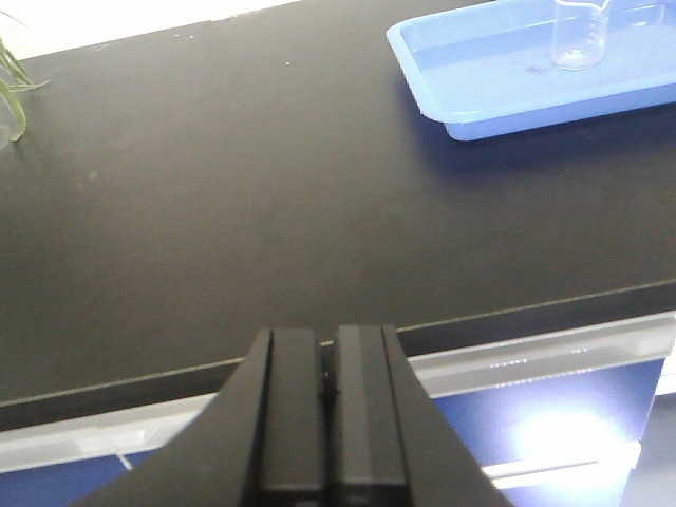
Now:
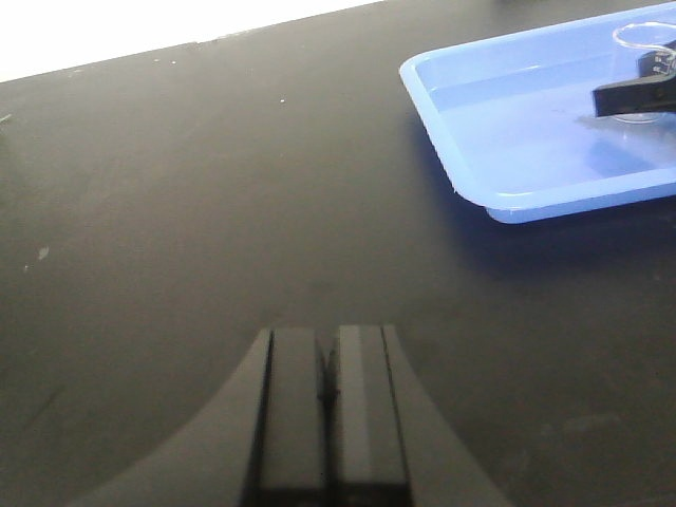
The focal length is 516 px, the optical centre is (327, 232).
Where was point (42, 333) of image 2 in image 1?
[102, 223]
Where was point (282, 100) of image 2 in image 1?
[288, 63]
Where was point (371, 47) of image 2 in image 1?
[365, 21]
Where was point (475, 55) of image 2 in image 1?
[451, 21]
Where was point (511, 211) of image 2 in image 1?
[462, 124]
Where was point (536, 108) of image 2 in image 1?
[497, 62]
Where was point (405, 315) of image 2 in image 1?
[381, 199]
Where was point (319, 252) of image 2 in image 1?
[317, 165]
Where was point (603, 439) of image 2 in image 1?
[512, 259]
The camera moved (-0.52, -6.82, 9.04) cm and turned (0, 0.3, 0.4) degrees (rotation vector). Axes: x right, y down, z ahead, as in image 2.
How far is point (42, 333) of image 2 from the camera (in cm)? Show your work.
Same point in image 1: (102, 223)
Lens distortion: small
Corrected for the turn = (102, 223) rotated by (0, -0.3, -0.4) degrees = (99, 225)
Parallax in y = 225 - 333 = -108 px
Pixels from centre = 225 - 232 = -7 px
Depth = (focal length · move down - pixels from centre · move ahead) / parallax = (516 · (-6.82) - (-7) · 9.04) / (-108) = (-3519.12 - (-63.28)) / (-108) = -3455.84 / (-108) = 32.0 cm
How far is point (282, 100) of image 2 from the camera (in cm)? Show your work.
Same point in image 1: (288, 63)
Lens distortion: small
Corrected for the turn = (288, 63) rotated by (0, -0.3, -0.4) degrees = (284, 63)
Parallax in y = 63 - 100 = -37 px
Pixels from centre = 63 - 232 = -169 px
Depth = (focal length · move down - pixels from centre · move ahead) / parallax = (516 · (-6.82) - (-169) · 9.04) / (-37) = (-3519.12 - (-1527.76)) / (-37) = -1991.36 / (-37) = 53.8 cm
